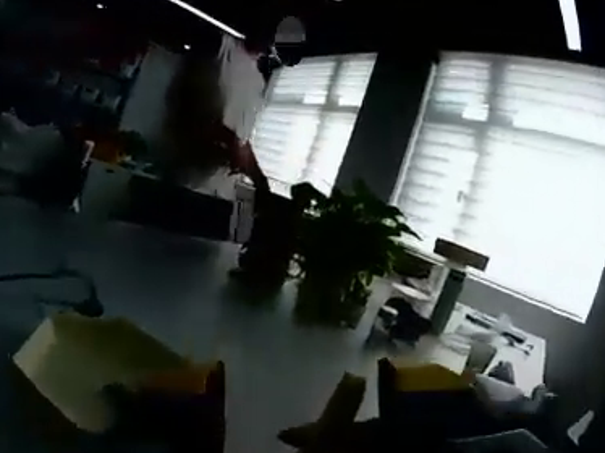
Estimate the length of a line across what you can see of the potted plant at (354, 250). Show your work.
Real size ≈ 35.2 cm
Endpoints: (352, 191), (357, 318)
Size in the image = sqrt((357 - 352)^2 + (318 - 191)^2) = 127 px
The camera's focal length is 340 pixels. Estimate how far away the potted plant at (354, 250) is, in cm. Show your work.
Depth = focal length * real size / size in the image = 340 * 35.2 / 127 = 94.2 cm
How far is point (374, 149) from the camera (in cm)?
287.3
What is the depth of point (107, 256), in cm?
66.6
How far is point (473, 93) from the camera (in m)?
2.357
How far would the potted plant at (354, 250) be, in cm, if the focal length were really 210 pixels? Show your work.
Depth = focal length * real size / size in the image = 210 * 35.2 / 127 = 58.2 cm
